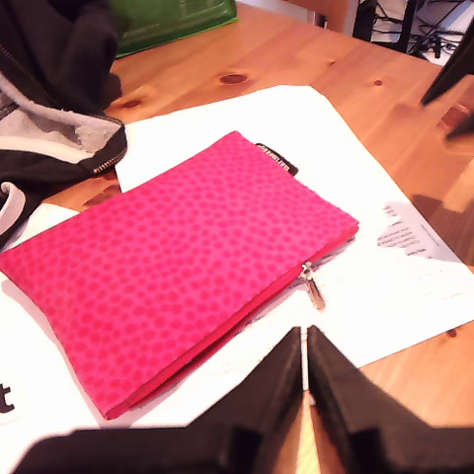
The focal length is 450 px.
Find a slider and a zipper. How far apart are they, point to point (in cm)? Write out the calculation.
Slider: at (308, 268), depth ≈ 29.6 cm
Zipper: at (234, 322), depth ≈ 26.9 cm
Gap in the image plane ≈ 5.5 cm
Depth gap = 29.6 - 26.9 = 2.7 cm
Straight-line distance = √(gap in the image plane² + depth gap²) = √(5.5² + 2.7²) = 6.1 cm
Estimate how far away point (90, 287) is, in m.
0.266
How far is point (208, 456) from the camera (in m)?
0.054
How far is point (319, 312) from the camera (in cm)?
29.5
